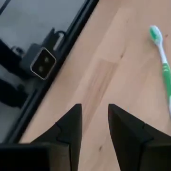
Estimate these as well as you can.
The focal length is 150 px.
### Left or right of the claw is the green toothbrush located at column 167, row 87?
right

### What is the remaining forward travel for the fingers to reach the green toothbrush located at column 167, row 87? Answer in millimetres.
105

